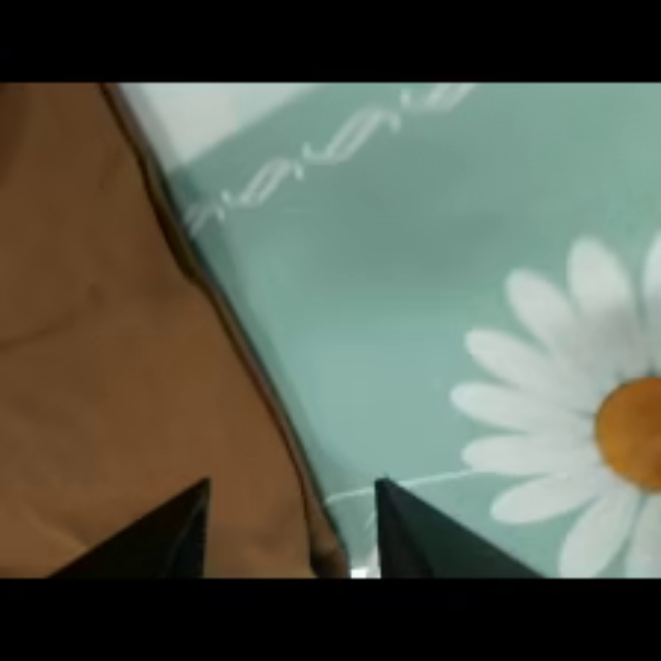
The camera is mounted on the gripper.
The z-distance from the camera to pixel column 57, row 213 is 26.2 cm.
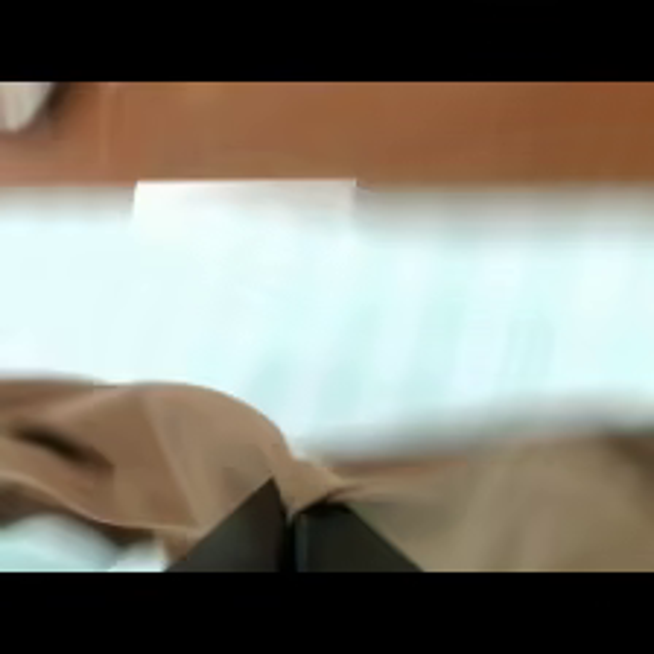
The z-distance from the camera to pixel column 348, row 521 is 15.7 cm.
